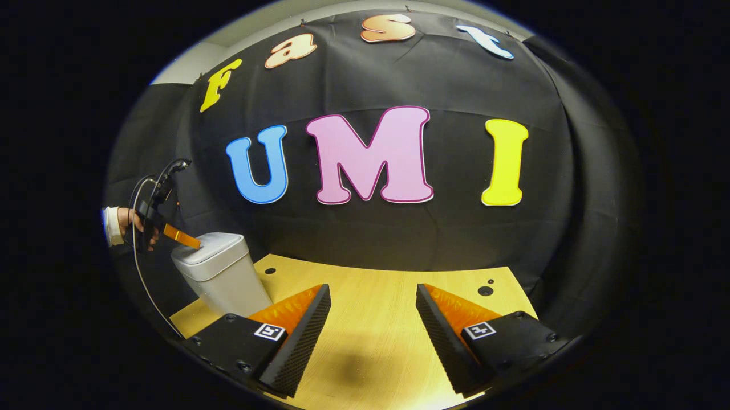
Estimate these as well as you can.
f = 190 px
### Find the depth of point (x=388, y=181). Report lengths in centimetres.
46.8 cm

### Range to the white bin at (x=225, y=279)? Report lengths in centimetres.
30.8 cm

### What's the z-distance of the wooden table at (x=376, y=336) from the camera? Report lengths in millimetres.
363 mm

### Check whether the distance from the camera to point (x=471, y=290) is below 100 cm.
Yes

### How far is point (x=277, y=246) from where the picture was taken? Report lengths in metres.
0.717 m

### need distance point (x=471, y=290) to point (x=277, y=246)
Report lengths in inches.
31.4 in

